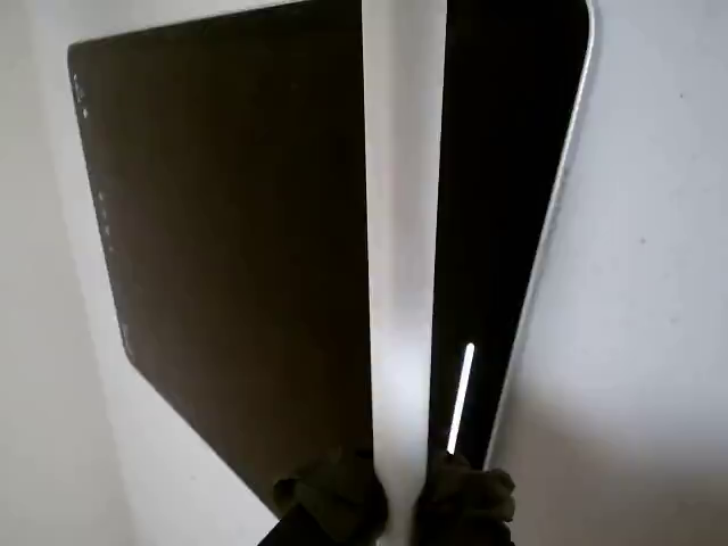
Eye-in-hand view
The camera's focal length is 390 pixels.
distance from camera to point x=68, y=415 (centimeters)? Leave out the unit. 41.6
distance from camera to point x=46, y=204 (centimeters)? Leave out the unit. 35.0
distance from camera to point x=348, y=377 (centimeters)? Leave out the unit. 12.6
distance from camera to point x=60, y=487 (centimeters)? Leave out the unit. 43.2
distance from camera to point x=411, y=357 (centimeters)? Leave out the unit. 7.3
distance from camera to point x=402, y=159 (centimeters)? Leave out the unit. 6.2
